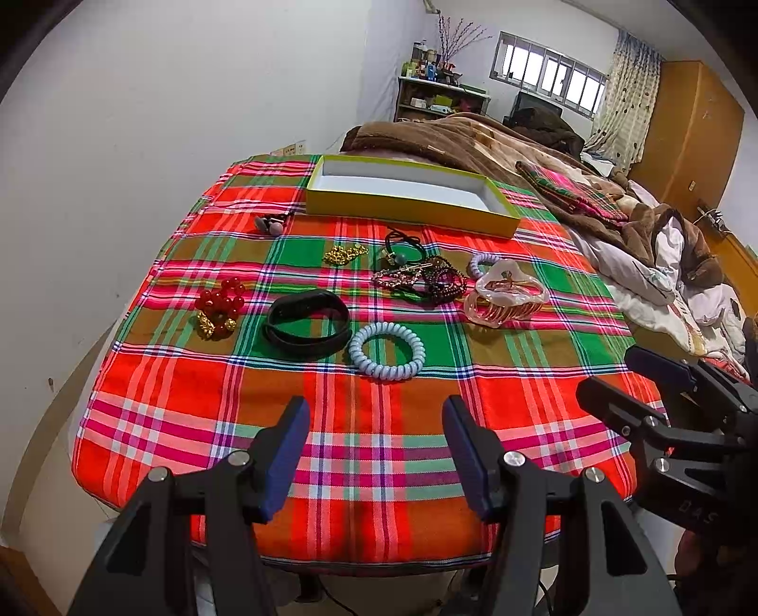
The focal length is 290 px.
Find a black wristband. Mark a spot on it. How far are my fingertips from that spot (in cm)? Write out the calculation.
Where the fingertips would meet: at (374, 401), depth ≈ 13.1 cm
Black wristband: at (296, 306), depth ≈ 22.1 cm
Ahead = object depth − fingertip depth = 22.1 − 13.1 = 9.0 cm
Right of the fingertips ≈ -6.1 cm
Down from the fingertips ≈ -4.9 cm
Total distance = √(ahead² + right² + down²) = √(9.0² + (-6.1)² + (-4.9)²) = 11.9 cm
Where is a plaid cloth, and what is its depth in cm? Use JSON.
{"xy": [374, 499], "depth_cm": 14.5}
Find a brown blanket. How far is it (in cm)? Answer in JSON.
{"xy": [467, 142], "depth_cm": 69.4}
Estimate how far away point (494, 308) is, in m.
0.23
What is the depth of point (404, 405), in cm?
18.6
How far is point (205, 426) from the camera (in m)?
0.16
